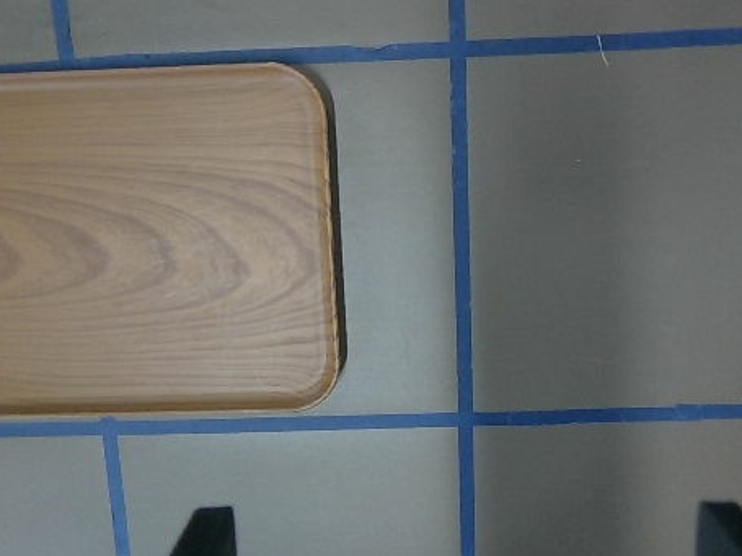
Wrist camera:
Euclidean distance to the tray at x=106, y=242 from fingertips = 0.39 metres.
